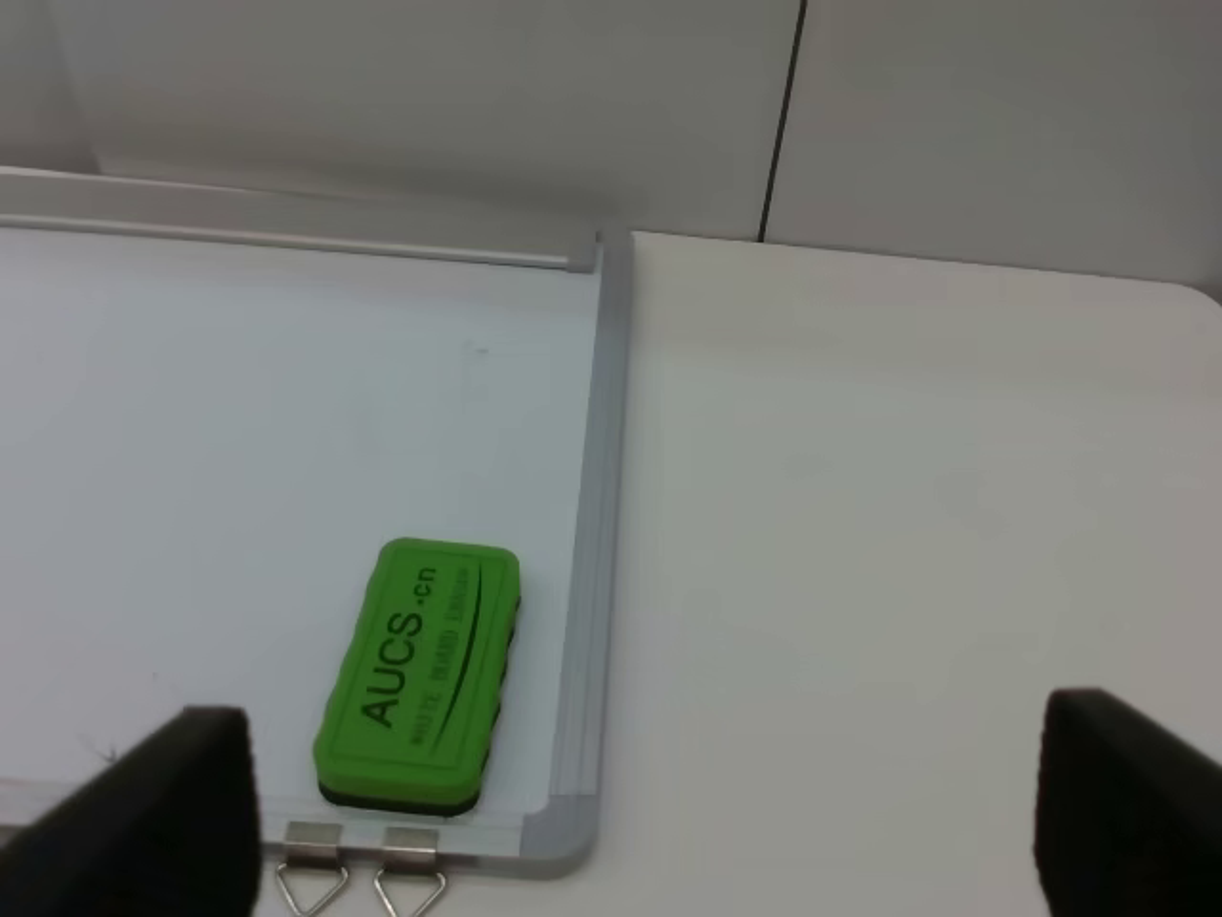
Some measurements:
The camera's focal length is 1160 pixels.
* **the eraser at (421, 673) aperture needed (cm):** 6
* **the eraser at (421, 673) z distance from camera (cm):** 42
